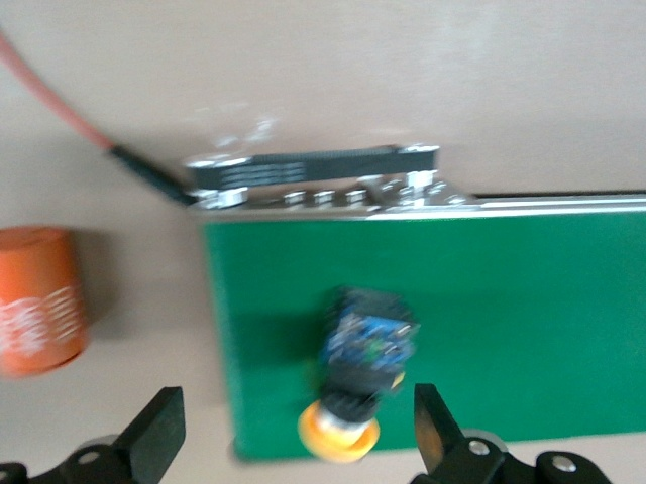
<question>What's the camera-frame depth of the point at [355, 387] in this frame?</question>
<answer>About 188 millimetres.</answer>
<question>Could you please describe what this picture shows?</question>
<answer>A blurry view of a pale surface with a flat panel that has a dark bar and a small electronic part on it, a cylindrical object and a cable to the left, and black gripper fingers at the bottom edge.</answer>
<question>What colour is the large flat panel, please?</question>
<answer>Green</answer>
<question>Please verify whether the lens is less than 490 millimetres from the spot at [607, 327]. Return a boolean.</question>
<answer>True</answer>
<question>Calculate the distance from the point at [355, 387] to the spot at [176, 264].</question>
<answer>About 143 millimetres.</answer>
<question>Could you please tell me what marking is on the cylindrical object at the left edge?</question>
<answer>White printed markings</answer>
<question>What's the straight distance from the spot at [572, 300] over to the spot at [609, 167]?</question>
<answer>About 108 millimetres.</answer>
